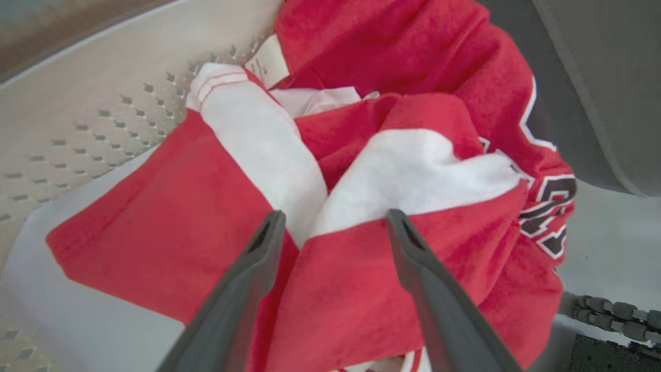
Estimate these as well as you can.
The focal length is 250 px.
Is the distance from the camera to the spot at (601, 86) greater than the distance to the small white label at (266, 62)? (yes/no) Yes.
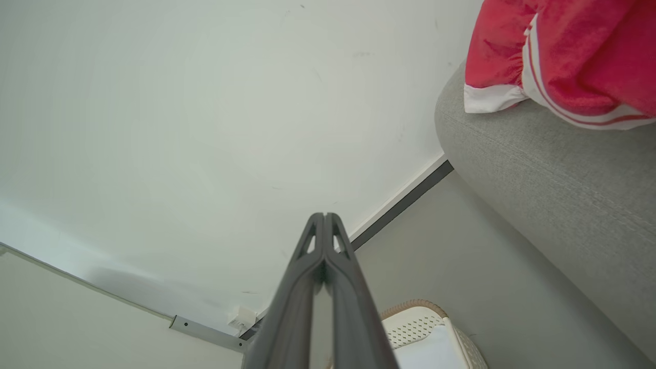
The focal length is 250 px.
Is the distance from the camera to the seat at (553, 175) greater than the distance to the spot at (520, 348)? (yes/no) No.
